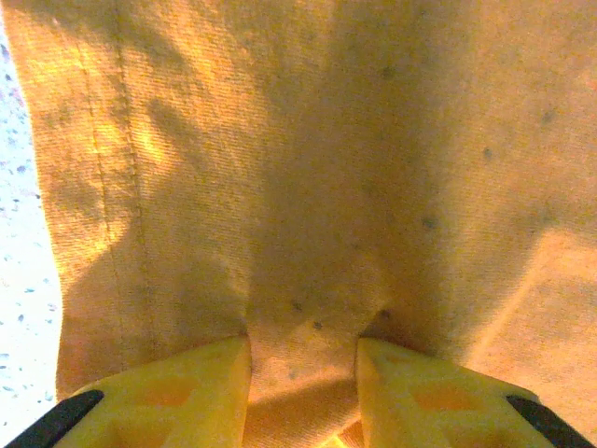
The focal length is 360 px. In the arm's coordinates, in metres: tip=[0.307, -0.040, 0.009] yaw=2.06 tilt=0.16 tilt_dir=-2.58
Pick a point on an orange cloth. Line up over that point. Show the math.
Orange cloth: pixel (308, 188)
Going straight down, the gripper lands at: (303, 356)
Gap right in the picture ≈ 0.002 m
Gap up in the picture ≈ 0.043 m
Picture right, in the arm's axes = (cos(yaw), sin(yaw)) = (cos(2.06), sin(2.06)) = (-0.470, 0.883)
Picture up, in the arm's axes = (-sin(yaw), cos(yaw)) = (-0.883, -0.470)
Move = gap right * picture right + gap up * picture up = 0.002 * (-0.470, 0.883) + 0.043 * (-0.883, -0.470) = (-0.039, -0.018) m
Goal = tip + move = (0.307, -0.040) + (-0.039, -0.018) = (0.268, -0.058) m
Length of the move = sqrt((-0.039)^2 + (-0.018)^2) = 0.043 m
Lined up before moving (within 0.02 m)? 0.043 >= 0.02, so no
